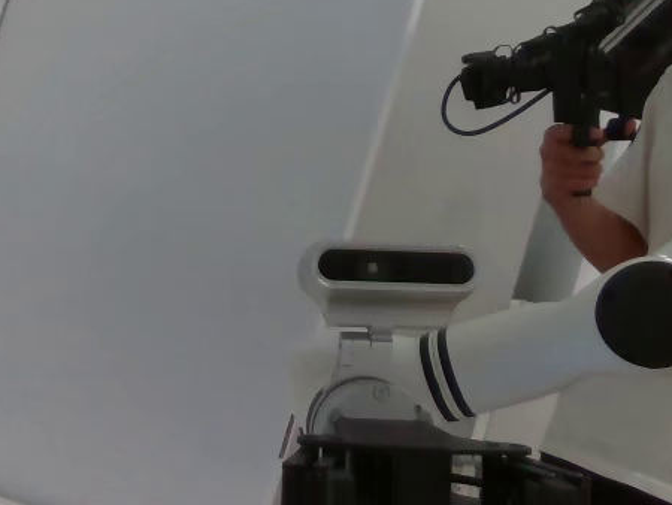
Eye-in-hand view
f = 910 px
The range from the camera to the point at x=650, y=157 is 112 centimetres.
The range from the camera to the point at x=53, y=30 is 85 centimetres.
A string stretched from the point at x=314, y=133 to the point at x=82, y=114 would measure 22 centimetres.
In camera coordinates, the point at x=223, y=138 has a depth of 86 centimetres.
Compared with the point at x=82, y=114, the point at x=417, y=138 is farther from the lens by 108 centimetres.
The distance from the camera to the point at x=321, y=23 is 87 centimetres.
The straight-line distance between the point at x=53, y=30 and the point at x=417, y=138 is 117 centimetres.
